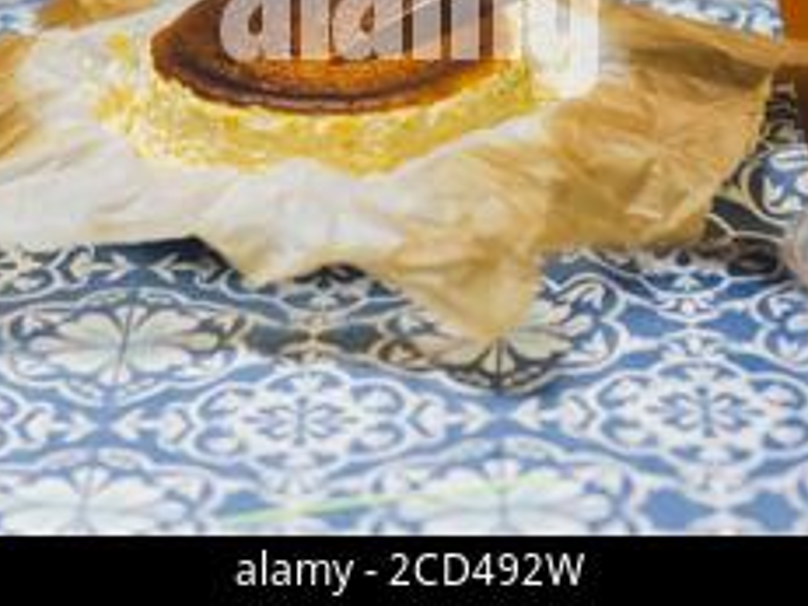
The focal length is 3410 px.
Q: From where this photo was taken, how far away is the cake? No need to be exact. Tell me briefly.
A: Roughly 5 ft from the viewpoint.
